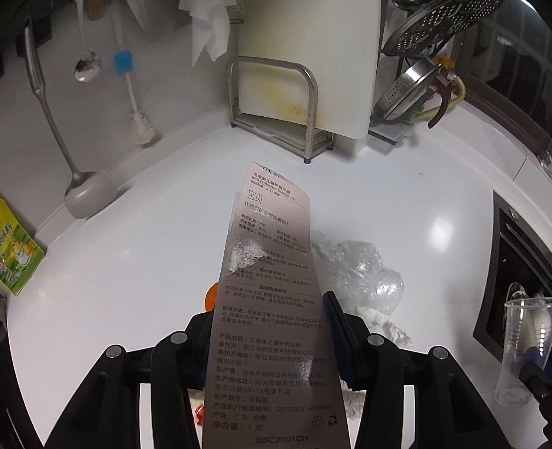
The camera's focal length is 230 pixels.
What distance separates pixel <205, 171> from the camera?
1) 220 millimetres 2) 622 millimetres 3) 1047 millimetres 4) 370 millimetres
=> 4)
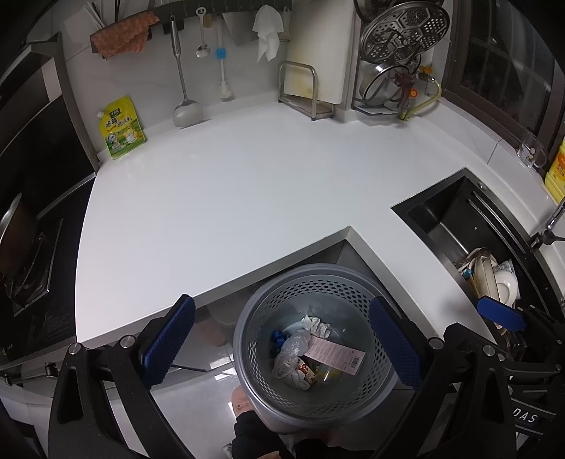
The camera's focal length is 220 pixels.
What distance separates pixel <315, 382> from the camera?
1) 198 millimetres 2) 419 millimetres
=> 2)
